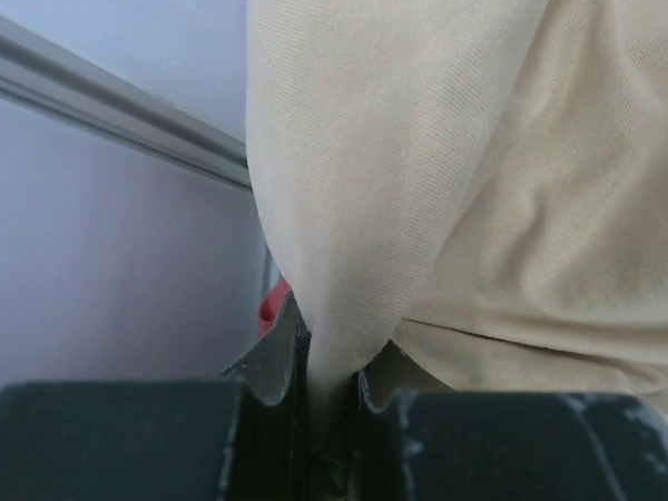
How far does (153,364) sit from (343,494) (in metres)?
0.260

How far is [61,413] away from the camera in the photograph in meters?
0.032

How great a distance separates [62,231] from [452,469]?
0.286 meters

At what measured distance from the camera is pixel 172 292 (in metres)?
0.332

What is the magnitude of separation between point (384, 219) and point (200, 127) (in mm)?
262

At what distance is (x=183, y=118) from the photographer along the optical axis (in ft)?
0.977

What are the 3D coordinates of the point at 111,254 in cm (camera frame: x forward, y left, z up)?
(28.8, 14.7, -0.3)

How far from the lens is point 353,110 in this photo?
0.090m

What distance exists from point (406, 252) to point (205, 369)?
0.315 metres

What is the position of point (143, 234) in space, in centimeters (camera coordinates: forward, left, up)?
(30.8, 13.5, 1.1)

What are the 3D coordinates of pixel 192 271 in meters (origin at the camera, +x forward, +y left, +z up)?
(0.349, 0.113, -0.016)

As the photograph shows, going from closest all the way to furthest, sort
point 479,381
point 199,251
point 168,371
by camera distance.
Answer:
1. point 479,381
2. point 168,371
3. point 199,251

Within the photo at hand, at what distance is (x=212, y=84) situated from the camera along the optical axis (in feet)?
0.843

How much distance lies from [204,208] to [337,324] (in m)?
0.292

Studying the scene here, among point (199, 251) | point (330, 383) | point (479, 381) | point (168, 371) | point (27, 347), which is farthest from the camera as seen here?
point (199, 251)

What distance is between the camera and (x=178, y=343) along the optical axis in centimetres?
33.9

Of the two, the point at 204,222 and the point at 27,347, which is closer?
the point at 27,347

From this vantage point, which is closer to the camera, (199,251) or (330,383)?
(330,383)

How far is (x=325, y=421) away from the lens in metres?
0.091

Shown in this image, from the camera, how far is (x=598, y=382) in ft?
0.533

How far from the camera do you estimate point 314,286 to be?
9.4cm

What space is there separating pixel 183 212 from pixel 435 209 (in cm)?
28.7

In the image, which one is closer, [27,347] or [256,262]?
[27,347]
